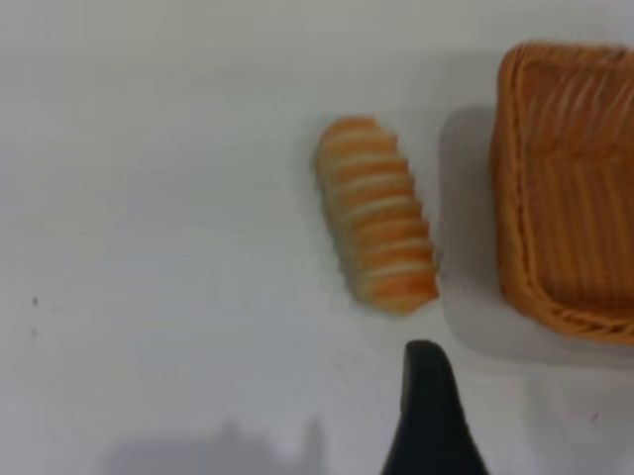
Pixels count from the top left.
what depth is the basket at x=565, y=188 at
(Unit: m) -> 0.426 meters
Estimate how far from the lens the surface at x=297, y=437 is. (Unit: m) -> 0.334 meters
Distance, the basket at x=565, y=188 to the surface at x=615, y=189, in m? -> 0.037 meters
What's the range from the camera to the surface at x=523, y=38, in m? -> 0.482 meters
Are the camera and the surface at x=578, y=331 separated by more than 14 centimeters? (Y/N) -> Y
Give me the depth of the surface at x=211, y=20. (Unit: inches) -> 17.4 inches
